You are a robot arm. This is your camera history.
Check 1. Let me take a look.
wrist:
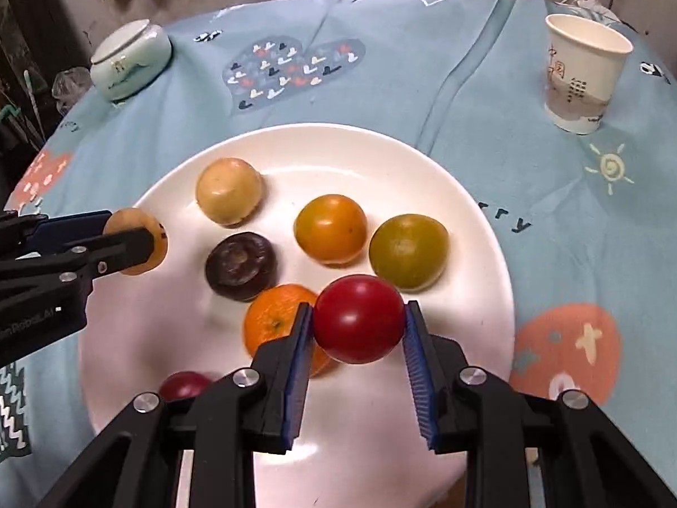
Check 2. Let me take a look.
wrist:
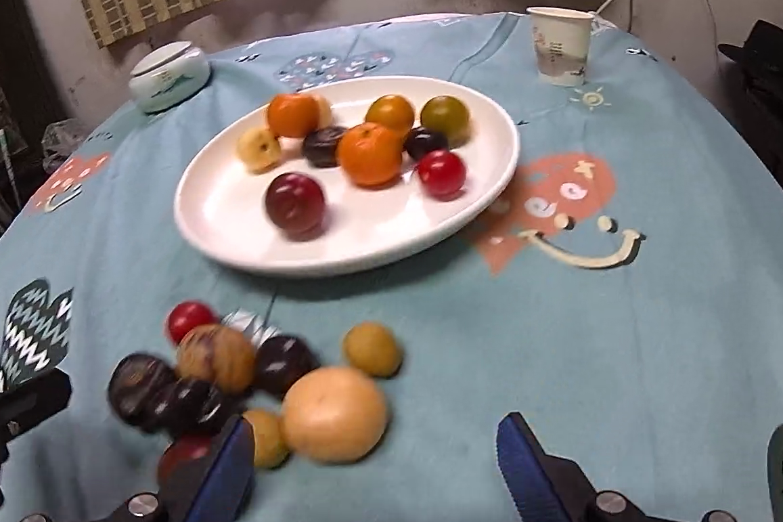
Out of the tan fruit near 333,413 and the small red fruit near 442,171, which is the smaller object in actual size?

small red fruit

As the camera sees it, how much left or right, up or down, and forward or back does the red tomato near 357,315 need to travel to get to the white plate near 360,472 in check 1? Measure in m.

right: 0.00, down: 0.09 and forward: 0.03

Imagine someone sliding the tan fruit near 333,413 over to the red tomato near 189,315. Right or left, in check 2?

left

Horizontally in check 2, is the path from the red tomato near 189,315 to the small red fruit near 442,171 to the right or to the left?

right

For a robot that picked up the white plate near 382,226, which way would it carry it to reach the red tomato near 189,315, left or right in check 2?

left

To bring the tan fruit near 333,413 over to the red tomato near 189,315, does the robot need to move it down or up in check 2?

up

